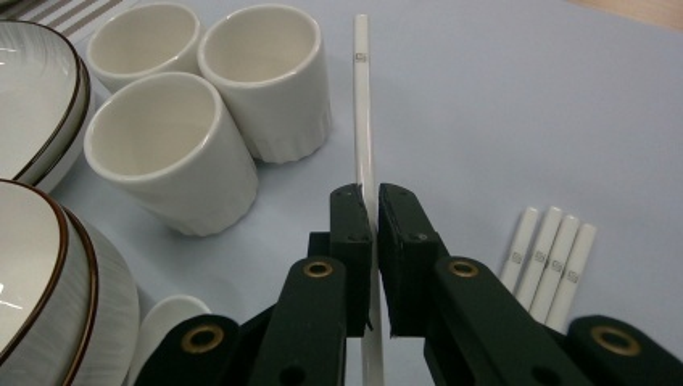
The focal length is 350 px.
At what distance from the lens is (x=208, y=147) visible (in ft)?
0.490

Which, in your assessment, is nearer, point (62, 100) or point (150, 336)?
point (150, 336)

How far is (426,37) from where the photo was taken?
0.879 feet

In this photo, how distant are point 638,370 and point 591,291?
0.150 meters

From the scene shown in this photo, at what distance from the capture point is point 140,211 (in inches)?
8.39

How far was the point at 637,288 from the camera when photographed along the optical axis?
0.170m

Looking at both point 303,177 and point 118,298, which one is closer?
point 118,298

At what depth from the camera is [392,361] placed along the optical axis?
163 millimetres

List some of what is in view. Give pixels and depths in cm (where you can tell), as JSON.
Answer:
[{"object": "plate", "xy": [31, 97], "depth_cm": 24.9}, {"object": "single white chopstick", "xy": [363, 103]}, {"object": "pale blue mat", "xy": [498, 121], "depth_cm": 22.4}, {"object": "dark-rimmed bowl", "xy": [41, 266], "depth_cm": 15.6}]

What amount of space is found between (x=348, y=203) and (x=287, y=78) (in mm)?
93

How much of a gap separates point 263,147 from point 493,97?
156 millimetres

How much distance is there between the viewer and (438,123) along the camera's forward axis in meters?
0.228

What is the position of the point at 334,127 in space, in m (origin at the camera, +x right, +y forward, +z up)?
(-0.004, 0.232, 0.043)

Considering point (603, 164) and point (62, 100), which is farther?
point (62, 100)

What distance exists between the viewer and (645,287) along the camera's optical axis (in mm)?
171

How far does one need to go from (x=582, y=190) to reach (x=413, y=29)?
0.551 ft

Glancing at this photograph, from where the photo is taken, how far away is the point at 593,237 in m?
0.179

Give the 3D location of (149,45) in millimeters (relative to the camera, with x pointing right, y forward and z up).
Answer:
(-117, 213, 90)
